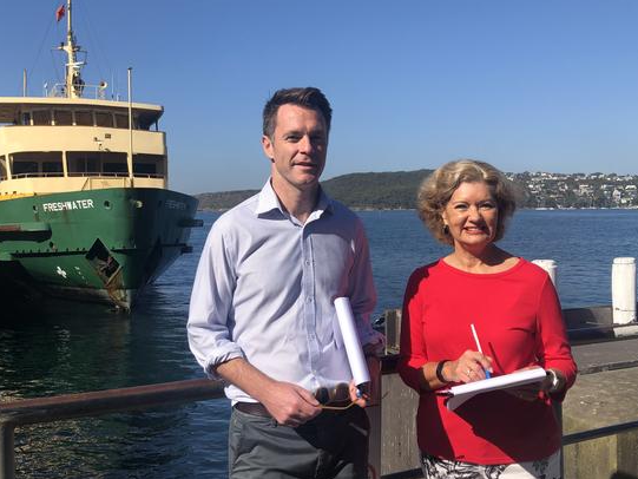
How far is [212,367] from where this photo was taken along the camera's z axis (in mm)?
1812

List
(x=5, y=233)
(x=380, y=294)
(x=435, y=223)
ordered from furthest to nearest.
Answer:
(x=380, y=294), (x=5, y=233), (x=435, y=223)

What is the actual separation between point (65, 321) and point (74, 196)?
3687 mm

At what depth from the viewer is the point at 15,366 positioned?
1449 cm

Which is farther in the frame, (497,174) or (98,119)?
(98,119)

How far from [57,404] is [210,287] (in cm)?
48

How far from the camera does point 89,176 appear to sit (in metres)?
21.1

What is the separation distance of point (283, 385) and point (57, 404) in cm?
57

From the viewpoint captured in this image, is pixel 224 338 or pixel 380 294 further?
pixel 380 294

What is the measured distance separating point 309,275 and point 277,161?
328 mm

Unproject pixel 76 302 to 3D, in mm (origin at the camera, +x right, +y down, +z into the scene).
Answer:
(-7063, 1834, 20060)

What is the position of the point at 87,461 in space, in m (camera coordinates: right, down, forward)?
(-2.97, 2.86, 8.91)

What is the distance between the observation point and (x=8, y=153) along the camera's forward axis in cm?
2046

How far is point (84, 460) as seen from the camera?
895cm

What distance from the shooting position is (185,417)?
10.8m

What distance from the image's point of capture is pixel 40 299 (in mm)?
20856

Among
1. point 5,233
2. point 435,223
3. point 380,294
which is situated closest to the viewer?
point 435,223

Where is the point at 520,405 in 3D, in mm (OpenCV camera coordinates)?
(567, 466, 1977)

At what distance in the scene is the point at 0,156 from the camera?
21.0 meters

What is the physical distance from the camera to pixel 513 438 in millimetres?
1967

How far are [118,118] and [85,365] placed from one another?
35.2 ft

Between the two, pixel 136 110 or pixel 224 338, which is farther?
pixel 136 110

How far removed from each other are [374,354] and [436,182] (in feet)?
1.85
